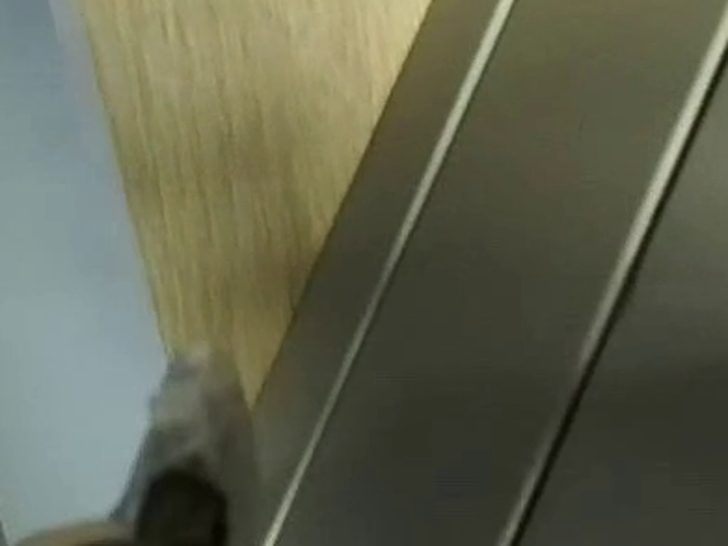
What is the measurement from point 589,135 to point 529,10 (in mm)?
62

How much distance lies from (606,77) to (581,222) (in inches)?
1.50

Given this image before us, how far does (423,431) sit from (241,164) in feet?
0.353

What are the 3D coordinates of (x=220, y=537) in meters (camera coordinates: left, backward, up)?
(0.014, -0.129, -0.025)

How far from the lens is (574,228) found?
31.7 cm

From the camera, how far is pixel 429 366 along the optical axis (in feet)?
1.148

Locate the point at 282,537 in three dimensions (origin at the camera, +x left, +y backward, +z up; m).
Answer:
(0.024, -0.386, -0.076)

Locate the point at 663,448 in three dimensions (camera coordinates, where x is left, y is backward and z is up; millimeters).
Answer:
(-58, -264, -34)

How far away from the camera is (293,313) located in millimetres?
420

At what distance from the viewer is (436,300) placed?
14.12 inches

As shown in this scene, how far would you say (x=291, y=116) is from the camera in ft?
1.341

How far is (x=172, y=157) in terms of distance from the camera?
39.3 centimetres

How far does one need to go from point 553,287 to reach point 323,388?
0.098 m

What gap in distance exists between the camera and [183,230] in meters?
0.398

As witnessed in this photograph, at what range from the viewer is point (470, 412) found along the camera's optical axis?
32.6 cm

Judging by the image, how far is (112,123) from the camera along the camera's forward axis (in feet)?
1.258
